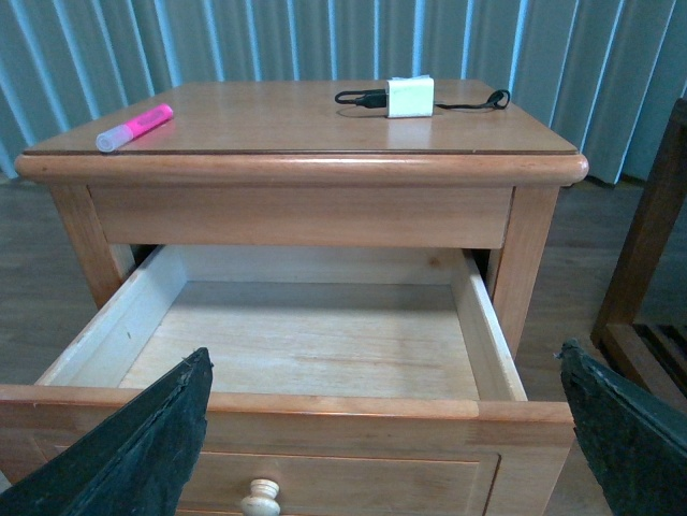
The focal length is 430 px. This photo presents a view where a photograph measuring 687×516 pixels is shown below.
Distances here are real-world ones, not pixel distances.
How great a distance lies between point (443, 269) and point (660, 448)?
0.446 metres

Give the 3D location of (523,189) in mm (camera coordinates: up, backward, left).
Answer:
(60, -351, -147)

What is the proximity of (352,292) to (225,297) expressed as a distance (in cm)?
15.3

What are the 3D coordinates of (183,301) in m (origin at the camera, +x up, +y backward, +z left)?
(-0.046, -0.507, 0.192)

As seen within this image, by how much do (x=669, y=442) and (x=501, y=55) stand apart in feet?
5.110

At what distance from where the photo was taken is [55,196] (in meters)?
0.384

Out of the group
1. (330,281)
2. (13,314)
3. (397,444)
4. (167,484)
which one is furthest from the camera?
(13,314)

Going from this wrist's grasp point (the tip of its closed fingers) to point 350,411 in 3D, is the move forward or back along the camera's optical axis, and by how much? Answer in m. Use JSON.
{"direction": "forward", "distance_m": 0.142}

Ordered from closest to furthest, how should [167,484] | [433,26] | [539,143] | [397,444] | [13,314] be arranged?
[167,484] → [397,444] → [539,143] → [13,314] → [433,26]

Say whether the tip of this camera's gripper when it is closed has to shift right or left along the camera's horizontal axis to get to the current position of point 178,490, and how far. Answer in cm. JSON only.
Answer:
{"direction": "left", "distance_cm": 4.1}

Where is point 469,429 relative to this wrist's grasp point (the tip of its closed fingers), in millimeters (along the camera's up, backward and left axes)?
(-71, -140, -63)

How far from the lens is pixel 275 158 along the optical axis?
1.131 feet

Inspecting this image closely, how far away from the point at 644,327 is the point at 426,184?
2.417ft

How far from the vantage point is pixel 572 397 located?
3.76 inches

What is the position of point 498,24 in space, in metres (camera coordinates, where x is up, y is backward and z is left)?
(0.753, -1.334, -0.485)

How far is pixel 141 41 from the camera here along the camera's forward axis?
1.361 metres

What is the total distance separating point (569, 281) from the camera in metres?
1.054

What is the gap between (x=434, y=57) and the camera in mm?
1390

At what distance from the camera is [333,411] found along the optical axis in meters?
0.243

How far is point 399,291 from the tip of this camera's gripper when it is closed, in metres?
0.420

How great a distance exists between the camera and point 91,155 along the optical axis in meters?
0.361

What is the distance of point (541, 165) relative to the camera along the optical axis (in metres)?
0.332

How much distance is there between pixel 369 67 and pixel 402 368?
4.094ft

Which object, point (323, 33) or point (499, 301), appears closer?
point (499, 301)

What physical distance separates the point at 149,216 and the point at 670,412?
398mm

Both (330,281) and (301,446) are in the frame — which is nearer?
(301,446)
